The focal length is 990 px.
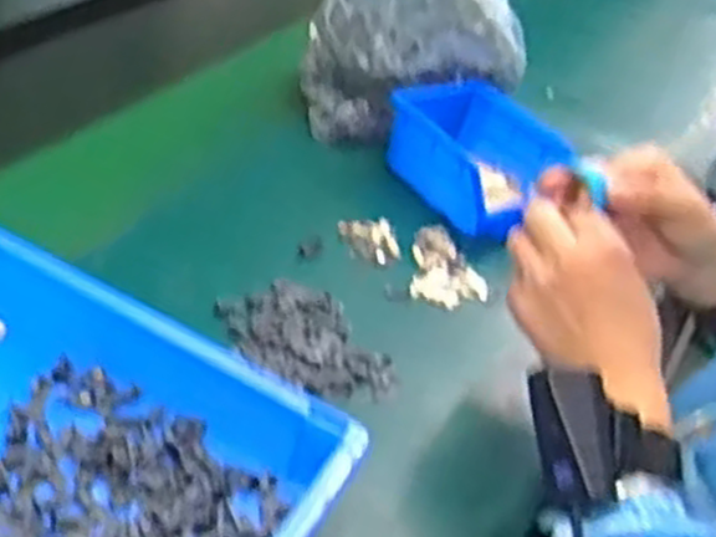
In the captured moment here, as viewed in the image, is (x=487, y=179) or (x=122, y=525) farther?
(x=487, y=179)

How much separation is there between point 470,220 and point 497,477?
0.26 meters

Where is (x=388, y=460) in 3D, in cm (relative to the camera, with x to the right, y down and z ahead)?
(1.6, 12.1, 65.4)

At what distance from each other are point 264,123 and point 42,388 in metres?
0.43

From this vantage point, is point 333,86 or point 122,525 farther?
point 333,86

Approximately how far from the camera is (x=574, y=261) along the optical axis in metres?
0.59

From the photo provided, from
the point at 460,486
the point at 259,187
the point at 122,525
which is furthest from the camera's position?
the point at 259,187

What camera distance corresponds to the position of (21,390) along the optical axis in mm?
589

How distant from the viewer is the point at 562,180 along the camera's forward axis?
656 mm

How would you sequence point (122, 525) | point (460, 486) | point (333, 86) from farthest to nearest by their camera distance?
point (333, 86) → point (460, 486) → point (122, 525)

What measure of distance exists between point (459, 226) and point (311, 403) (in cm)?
33.5

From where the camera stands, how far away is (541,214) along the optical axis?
0.61 meters

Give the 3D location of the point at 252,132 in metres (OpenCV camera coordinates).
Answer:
(-0.101, -0.130, 0.931)

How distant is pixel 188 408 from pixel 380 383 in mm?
146

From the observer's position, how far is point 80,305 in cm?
61.8

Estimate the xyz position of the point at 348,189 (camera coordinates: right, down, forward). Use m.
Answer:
(-0.011, -0.071, 0.891)

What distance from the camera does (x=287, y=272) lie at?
76.7cm

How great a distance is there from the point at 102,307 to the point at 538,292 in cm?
26.5

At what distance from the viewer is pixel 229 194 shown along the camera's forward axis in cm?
83.9

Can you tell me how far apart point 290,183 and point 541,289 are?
0.33 metres

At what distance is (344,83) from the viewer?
94.4cm

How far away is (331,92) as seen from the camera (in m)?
0.95
